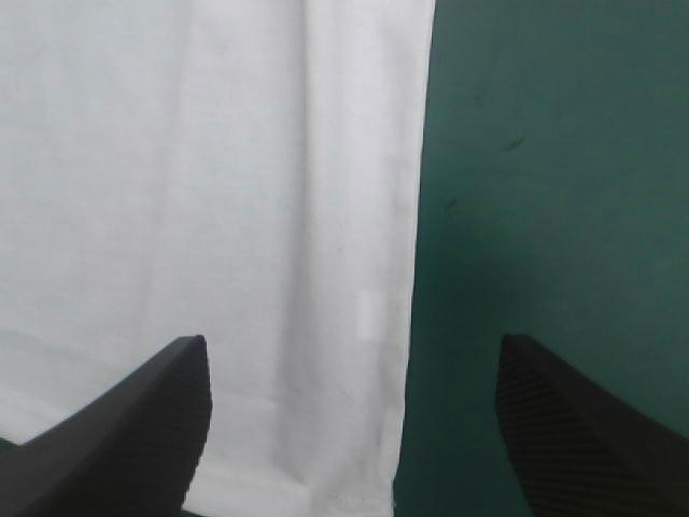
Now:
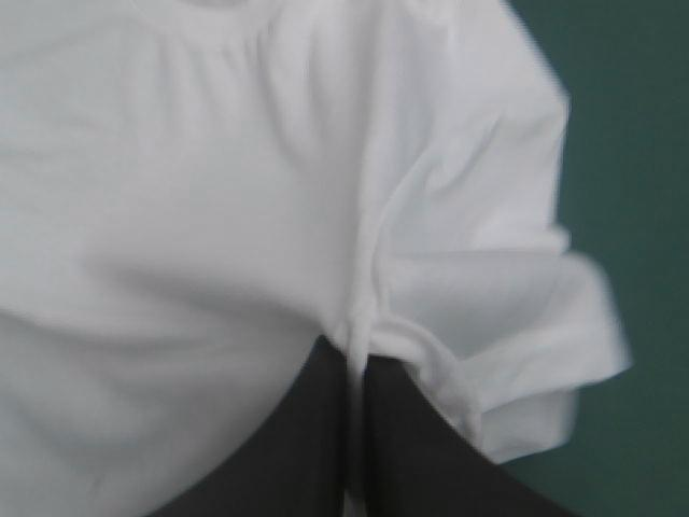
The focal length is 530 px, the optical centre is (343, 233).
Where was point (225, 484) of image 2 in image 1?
on the gripper
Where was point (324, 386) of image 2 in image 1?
on the gripper
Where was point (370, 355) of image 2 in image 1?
on the gripper
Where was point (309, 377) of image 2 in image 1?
on the gripper
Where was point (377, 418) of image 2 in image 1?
on the gripper
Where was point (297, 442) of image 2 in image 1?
on the gripper
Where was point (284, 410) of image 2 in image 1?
on the gripper
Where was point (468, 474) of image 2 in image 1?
on the gripper
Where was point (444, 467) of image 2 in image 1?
on the gripper
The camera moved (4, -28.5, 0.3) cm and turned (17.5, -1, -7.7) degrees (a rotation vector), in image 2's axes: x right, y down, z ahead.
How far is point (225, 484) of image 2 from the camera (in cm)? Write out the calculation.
Match in image 1: it moves with the camera, so can't triangulate
Depth ≈ 6.6 cm
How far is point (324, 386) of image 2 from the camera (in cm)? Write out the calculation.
Match in image 1: it moves with the camera, so can't triangulate
Depth ≈ 9.4 cm
